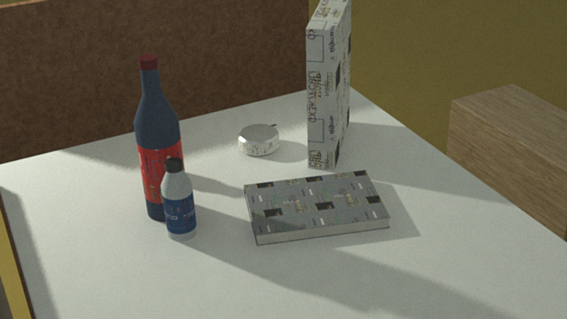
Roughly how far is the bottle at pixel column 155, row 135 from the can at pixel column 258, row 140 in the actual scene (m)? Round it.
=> About 0.3m apart.
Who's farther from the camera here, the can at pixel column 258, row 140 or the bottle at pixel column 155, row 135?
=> Looks like the can.
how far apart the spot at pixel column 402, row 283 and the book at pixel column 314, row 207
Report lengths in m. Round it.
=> About 0.2m, straight-line.
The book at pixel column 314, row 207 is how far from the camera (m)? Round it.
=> Depth: 1.3m.
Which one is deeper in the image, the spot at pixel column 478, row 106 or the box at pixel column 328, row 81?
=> My answer is the spot at pixel column 478, row 106.
